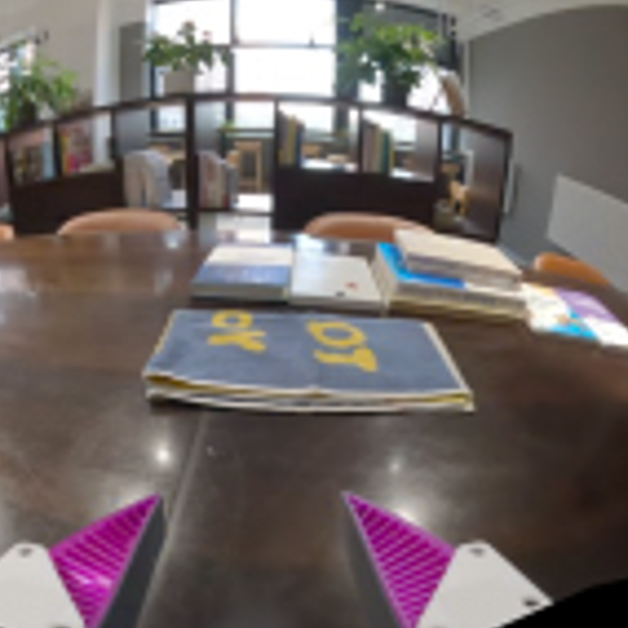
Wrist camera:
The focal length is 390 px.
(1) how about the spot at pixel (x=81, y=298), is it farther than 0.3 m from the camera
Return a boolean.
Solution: true
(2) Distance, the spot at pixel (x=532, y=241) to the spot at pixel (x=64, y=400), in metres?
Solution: That's roughly 4.710 m.
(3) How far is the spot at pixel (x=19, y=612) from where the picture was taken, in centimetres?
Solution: I'd say 4.6 cm.
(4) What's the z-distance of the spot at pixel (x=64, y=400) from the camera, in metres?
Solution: Roughly 0.288 m from the viewpoint.
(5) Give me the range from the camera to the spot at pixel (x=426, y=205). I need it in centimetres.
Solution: About 140.4 cm.
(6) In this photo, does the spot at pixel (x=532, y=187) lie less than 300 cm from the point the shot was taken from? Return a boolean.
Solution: false
